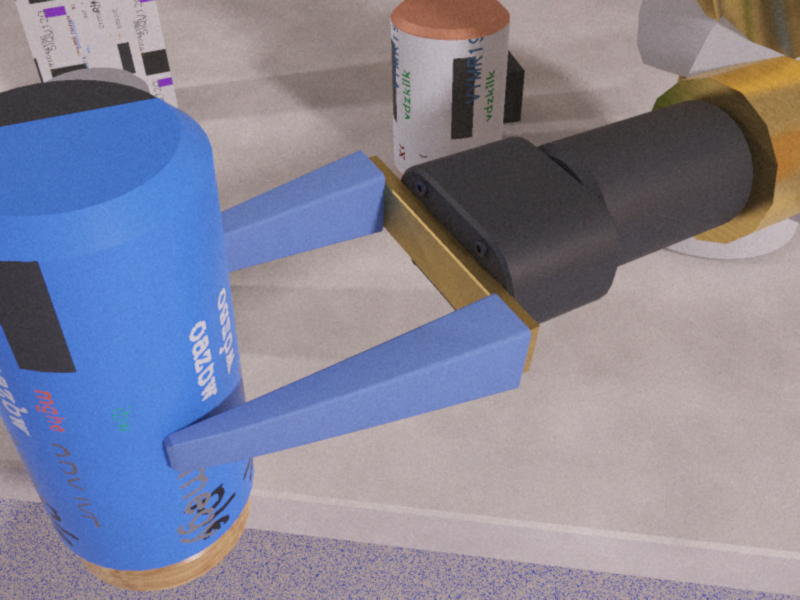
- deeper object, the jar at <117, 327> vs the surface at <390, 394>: surface at <390, 394>
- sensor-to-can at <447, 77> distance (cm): 48.4
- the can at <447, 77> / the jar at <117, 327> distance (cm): 35.7
